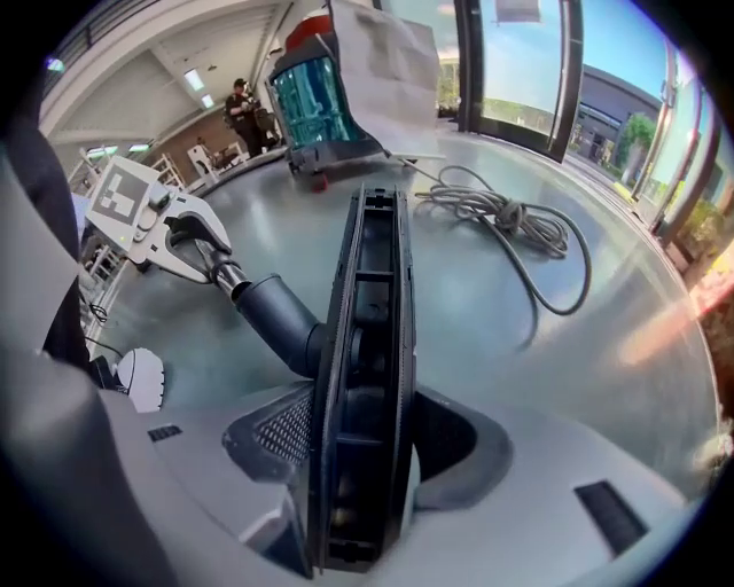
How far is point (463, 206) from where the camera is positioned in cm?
26.2

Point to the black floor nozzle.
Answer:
[368, 377]

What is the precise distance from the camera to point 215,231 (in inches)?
7.51

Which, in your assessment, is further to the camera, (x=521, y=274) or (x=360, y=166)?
(x=360, y=166)

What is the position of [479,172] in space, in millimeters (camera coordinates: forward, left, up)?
(388, -337, 370)

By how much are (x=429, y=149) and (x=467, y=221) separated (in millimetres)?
244

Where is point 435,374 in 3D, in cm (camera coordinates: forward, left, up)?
(13.5, -6.0, -6.5)

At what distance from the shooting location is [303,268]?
22.9cm

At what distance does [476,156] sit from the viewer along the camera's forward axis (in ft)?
1.645

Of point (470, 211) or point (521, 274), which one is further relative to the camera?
point (470, 211)

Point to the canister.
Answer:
(317,103)

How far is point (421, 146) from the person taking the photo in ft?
1.007

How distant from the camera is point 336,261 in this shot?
0.228 metres

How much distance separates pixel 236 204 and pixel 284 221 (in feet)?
1.226

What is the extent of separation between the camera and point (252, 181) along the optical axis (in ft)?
2.168

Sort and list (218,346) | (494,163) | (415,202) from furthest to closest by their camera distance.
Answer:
(494,163)
(415,202)
(218,346)

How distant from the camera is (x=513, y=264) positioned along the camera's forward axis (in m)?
0.190

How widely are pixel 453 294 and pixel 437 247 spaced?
79 mm

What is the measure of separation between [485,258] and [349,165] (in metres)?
0.538
